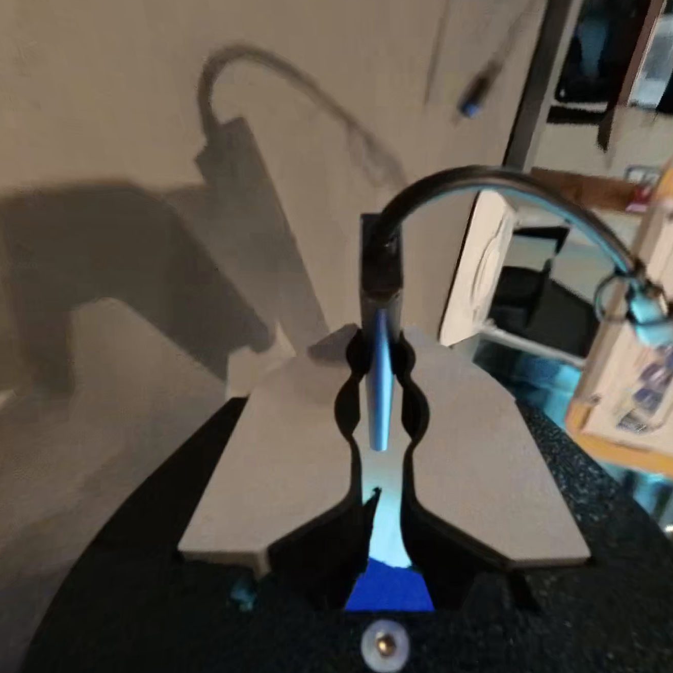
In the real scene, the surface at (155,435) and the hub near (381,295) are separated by 9.9 cm, point to point.
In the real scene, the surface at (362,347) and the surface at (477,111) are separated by 28.4 cm, point to point.
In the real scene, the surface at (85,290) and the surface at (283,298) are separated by 8.1 cm, point to point.
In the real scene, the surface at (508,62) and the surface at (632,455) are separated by 42.4 cm, point to point.
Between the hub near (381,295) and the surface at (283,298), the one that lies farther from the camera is the surface at (283,298).
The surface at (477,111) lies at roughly 31.9 cm from the camera.
